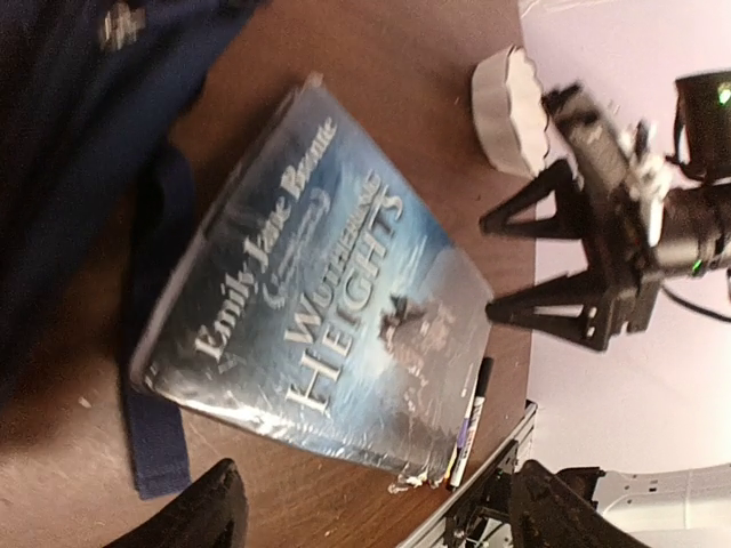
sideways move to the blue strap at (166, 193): left: 7.7 centimetres
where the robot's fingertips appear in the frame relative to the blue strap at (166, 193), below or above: below
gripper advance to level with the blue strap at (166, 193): 6.2 centimetres
